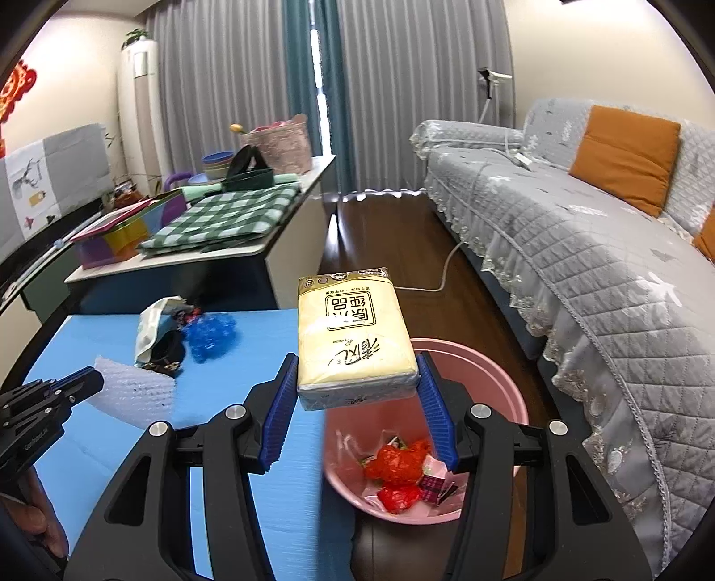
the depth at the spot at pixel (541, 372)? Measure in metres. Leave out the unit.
0.526

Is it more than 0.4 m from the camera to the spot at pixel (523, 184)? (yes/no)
yes

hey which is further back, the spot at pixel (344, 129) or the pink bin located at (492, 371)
spot at pixel (344, 129)

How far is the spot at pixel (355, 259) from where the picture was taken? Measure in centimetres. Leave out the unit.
116.9

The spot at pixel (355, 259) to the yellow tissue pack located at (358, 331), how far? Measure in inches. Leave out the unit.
41.7

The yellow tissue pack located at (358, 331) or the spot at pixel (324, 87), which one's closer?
yellow tissue pack located at (358, 331)

